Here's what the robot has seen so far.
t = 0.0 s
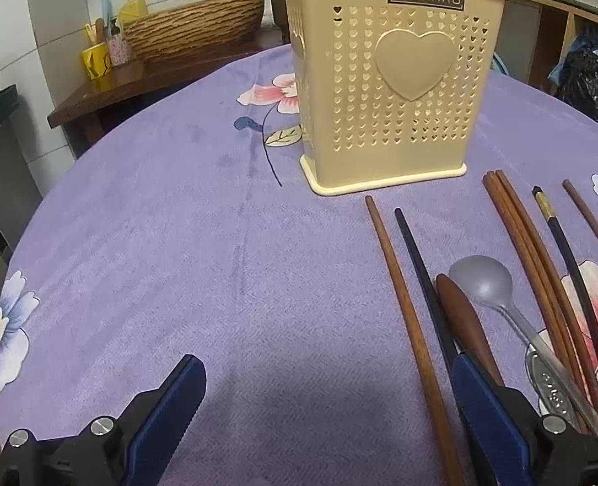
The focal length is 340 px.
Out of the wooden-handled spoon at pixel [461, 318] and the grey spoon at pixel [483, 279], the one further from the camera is the grey spoon.
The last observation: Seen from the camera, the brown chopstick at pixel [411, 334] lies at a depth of 6.2 inches.
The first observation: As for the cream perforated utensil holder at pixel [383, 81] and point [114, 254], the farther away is point [114, 254].
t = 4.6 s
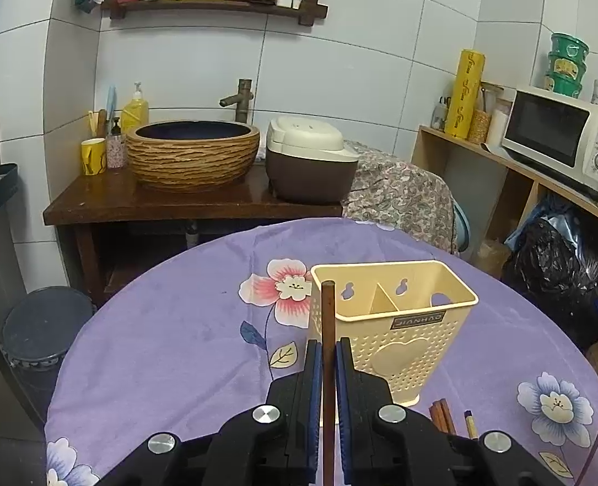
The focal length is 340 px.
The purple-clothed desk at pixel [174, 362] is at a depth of 14.1 inches.
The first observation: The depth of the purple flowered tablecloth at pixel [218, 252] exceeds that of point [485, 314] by 2.0 inches.
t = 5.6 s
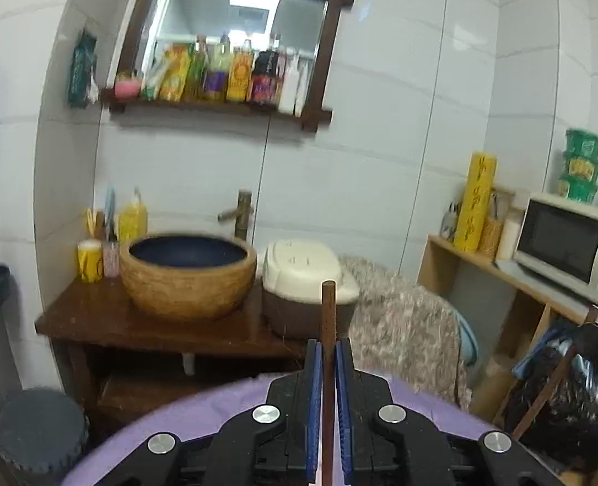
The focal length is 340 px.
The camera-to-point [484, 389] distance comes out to 39.9 inches.
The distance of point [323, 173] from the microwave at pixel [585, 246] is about 34.6 inches.
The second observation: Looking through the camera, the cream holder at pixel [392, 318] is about 9.6 inches away.
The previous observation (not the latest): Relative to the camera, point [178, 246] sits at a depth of 43.5 inches.
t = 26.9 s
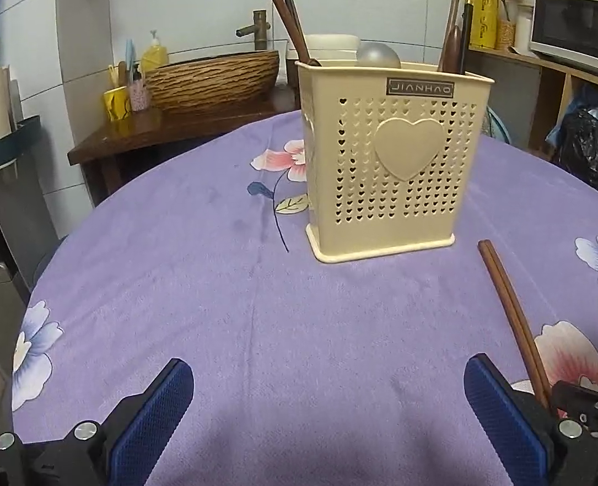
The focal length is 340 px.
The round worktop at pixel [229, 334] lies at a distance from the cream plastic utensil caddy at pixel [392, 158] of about 6.6 inches.
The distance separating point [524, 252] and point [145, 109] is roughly 43.3 inches.
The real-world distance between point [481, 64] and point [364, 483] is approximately 61.2 inches.
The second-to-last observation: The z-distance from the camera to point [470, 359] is 42.7 inches.
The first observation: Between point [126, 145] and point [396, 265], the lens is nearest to point [396, 265].
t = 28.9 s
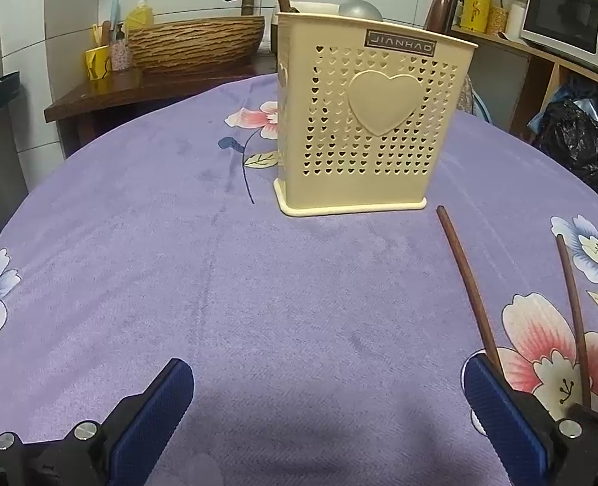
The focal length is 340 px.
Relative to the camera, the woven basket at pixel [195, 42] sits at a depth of 26.3 inches.
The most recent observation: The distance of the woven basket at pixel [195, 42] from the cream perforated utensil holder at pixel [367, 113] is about 25.9 inches.
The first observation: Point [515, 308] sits 6.3 inches from the camera.
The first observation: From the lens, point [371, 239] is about 8.2 inches away.
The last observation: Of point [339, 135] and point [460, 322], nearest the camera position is point [460, 322].
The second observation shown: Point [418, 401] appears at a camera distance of 13.4 inches.
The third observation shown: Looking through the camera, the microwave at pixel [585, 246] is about 26.5 inches away.
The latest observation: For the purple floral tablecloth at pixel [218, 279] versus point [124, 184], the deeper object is point [124, 184].
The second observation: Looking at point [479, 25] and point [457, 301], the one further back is point [479, 25].
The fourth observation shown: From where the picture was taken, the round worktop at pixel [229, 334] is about 8.6 inches away.
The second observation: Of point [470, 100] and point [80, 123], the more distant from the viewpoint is point [470, 100].
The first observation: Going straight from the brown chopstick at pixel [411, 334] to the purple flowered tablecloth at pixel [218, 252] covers 5.0 inches.
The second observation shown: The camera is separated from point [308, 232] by 25.4 inches.
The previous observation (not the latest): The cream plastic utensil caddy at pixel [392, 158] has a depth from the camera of 9.1 inches.
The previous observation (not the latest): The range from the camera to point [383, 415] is 6.5 inches.
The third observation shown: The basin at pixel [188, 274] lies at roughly 28.6 inches from the camera.
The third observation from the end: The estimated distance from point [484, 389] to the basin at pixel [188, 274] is 41.9 inches.
